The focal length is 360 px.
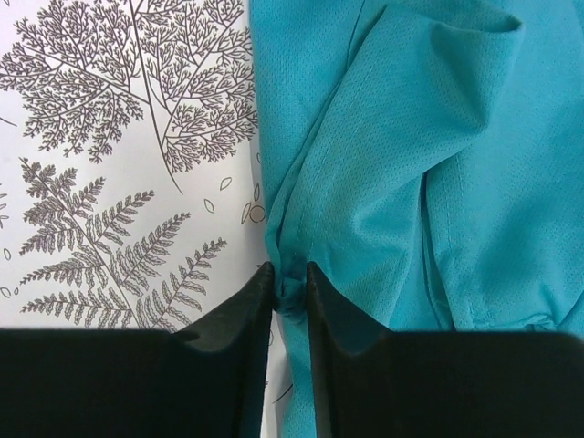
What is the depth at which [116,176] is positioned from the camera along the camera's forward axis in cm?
15.2

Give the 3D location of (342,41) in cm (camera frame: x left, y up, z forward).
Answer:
(-2.0, 7.3, 14.3)

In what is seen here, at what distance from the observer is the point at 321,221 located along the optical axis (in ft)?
0.451

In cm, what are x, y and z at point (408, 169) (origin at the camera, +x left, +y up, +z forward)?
(-4.3, 2.0, 13.2)

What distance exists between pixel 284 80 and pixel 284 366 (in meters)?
0.128

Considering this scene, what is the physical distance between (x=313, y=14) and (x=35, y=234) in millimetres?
148

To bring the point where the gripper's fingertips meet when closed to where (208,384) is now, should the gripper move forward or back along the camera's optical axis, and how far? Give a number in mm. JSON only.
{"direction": "back", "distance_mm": 101}

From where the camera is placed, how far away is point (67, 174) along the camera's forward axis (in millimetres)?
150

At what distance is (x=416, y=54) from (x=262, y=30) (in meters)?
0.061

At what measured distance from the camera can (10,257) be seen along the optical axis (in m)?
0.151

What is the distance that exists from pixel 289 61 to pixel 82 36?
0.279ft

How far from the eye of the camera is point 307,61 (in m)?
0.141

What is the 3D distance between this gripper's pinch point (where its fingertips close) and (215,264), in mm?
35

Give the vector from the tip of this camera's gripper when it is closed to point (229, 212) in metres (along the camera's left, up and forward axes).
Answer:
(0.026, 0.024, 0.010)

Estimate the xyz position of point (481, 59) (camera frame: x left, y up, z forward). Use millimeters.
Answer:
(-66, 57, 124)

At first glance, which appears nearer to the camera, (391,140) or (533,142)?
(391,140)

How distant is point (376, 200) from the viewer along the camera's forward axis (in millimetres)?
134

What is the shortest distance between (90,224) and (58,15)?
0.084 meters

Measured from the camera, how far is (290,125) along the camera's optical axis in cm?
14.2

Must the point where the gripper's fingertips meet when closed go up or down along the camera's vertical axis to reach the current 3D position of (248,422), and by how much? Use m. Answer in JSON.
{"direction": "down", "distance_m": 0.021}

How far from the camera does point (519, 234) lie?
158 mm

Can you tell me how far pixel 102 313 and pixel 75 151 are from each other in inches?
2.80

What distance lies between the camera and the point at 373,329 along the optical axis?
0.079 m

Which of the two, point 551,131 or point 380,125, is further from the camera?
point 551,131
